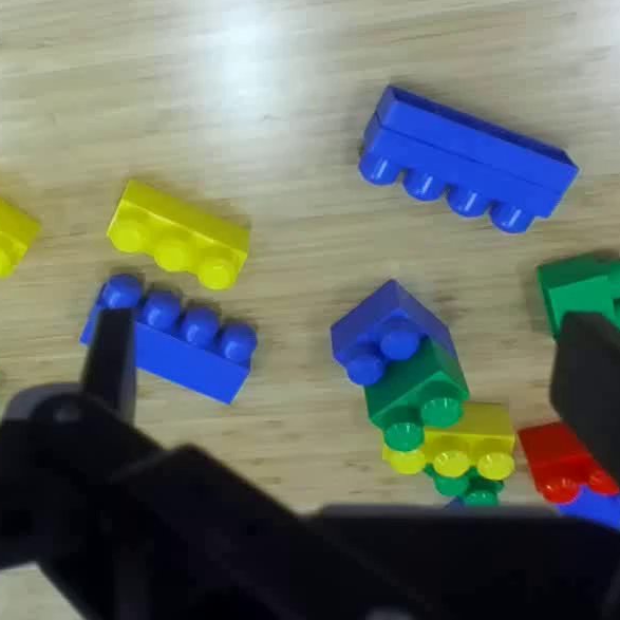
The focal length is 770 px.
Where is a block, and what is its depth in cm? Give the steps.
Pixel: (468, 161)
Endpoints: (365, 127), (559, 201)
Span in pixels = √((559 − 365)² + (201 − 127)²) = 208 px
Physical span ≈ 13.6 cm
Depth = focal length × physical span ÷ span in pixels = 770 × 13.6 ÷ 208 = 50.3 cm
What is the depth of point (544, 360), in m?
0.605
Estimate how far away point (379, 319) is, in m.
0.548
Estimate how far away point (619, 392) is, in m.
0.135
